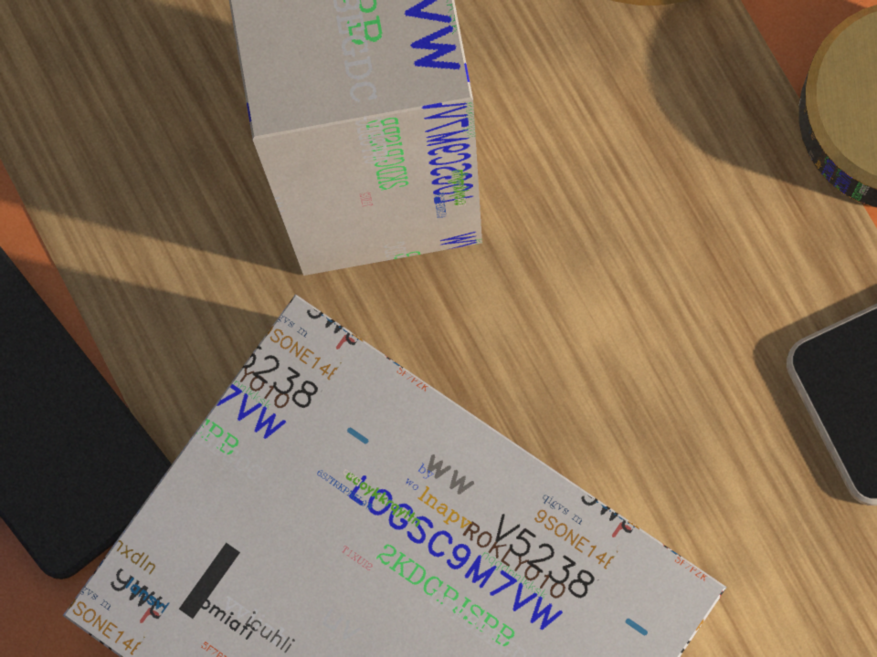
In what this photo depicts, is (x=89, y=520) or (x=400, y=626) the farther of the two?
(x=89, y=520)

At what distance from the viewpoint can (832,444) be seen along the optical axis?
1.024 m

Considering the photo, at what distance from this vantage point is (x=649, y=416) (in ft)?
3.403

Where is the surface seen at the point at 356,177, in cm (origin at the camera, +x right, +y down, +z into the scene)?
(-3.1, -5.7, 92.2)

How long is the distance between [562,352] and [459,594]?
0.131 meters

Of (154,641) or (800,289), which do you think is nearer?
(154,641)

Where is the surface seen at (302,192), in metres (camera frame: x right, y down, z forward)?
(-0.051, -0.052, 0.929)

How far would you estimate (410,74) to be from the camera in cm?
85.6

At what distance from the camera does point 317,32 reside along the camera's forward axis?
2.823ft

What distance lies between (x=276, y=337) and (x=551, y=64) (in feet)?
0.604

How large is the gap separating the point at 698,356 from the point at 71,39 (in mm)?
308

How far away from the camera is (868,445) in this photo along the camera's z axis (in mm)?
1023

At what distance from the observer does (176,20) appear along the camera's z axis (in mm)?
1081

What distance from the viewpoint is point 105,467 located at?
103.2 cm

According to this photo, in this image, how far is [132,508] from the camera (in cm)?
102.8

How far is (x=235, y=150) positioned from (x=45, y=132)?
0.275 ft
